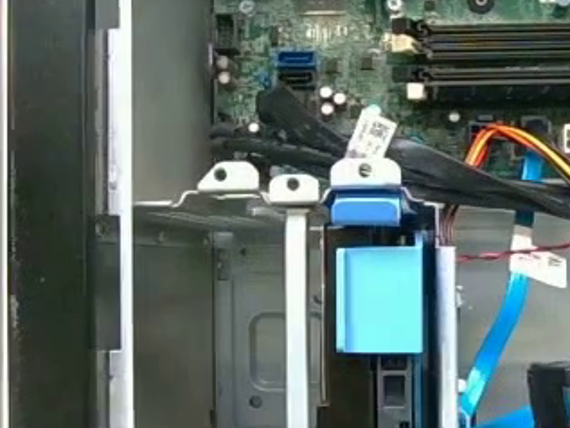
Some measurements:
Which is closest to the camera between point (x=340, y=107) and point (x=87, y=141)?
Answer: point (x=87, y=141)
Point (x=117, y=151) to point (x=265, y=294), how far, in inches? No need to be exact.
Answer: roughly 7 inches
Estimate the distance from the camera to point (x=63, y=346). Report lengths in inches. No need to be exact.
Answer: roughly 7 inches
From this vantage point, how far off is point (x=265, y=294), in inches? No need to be exact.
Answer: roughly 13 inches
Give me the depth of point (x=391, y=328). Report lengths in inches. No need to be exact.
Answer: roughly 7 inches
Depth reading at point (x=117, y=151), in inches? No need to be exact.
Answer: roughly 7 inches
